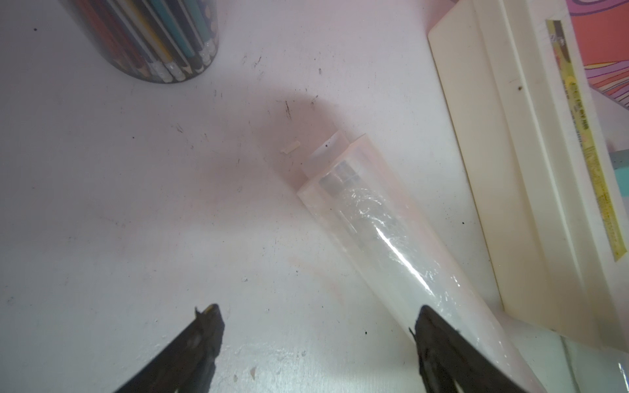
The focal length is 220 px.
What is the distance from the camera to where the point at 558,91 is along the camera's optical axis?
0.621ft

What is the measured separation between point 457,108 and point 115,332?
35.8 centimetres

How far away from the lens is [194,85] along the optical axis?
0.554 ft

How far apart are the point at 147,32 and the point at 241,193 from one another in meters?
0.105

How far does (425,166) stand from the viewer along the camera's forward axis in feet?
0.798

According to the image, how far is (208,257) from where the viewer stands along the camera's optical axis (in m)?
0.159

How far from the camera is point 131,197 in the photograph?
147 millimetres

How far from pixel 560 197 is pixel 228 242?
286 millimetres

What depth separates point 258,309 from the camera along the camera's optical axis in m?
0.167

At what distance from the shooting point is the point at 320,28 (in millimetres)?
216

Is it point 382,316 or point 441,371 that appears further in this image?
point 382,316

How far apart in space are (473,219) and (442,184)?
59 millimetres

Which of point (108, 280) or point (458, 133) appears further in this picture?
point (458, 133)

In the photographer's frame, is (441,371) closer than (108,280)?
Yes

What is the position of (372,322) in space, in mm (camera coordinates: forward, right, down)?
(199, 52, 110)

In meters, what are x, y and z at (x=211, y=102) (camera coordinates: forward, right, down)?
(0.172, -0.081, -0.067)

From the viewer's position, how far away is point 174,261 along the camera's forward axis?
0.151 metres

